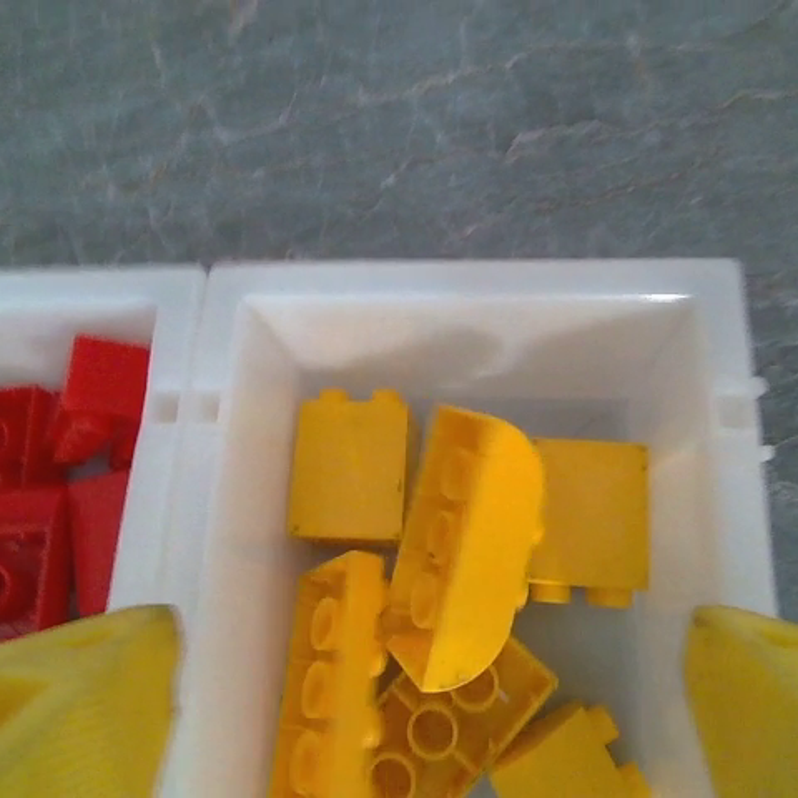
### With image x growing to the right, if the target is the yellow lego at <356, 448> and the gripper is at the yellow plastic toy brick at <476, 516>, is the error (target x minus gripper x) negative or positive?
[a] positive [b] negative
b

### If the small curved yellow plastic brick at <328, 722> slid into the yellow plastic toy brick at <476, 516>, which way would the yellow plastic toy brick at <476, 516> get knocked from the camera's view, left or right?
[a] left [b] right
b

